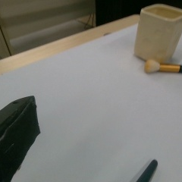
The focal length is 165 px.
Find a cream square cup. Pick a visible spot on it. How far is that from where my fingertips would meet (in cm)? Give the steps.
Where the fingertips would meet: at (111, 102), depth ≈ 11.4 cm
Cream square cup: at (159, 32), depth ≈ 33.6 cm
Forward = object depth − fingertip depth = 33.6 − 11.4 = 22.2 cm
Right of the fingertips ≈ 11.8 cm
Down from the fingertips ≈ -12.8 cm
Total distance = √(forward² + right² + down²) = √(22.2² + 11.8² + (-12.8)²) = 28.2 cm
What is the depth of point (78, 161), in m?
0.220
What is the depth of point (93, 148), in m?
0.233
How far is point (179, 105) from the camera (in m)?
0.299
